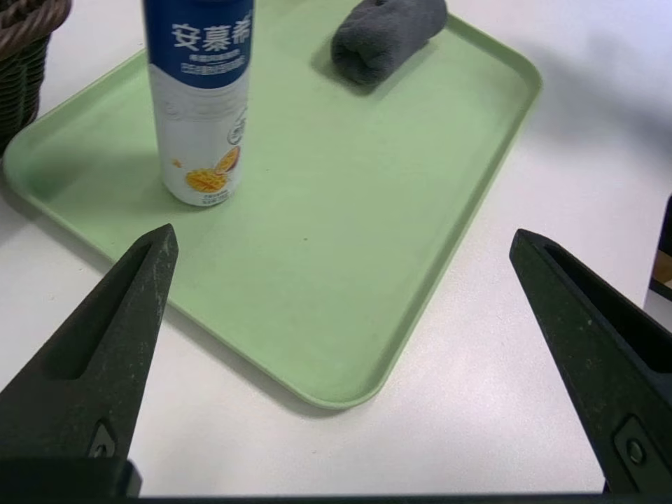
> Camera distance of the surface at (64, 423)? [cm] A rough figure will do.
6 cm
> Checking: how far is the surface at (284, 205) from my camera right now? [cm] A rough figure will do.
30 cm
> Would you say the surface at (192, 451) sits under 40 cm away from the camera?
yes
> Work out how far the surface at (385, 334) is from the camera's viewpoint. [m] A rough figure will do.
0.28 m
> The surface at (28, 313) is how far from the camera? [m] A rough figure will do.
0.23 m
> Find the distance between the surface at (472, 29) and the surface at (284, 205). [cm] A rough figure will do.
28 cm
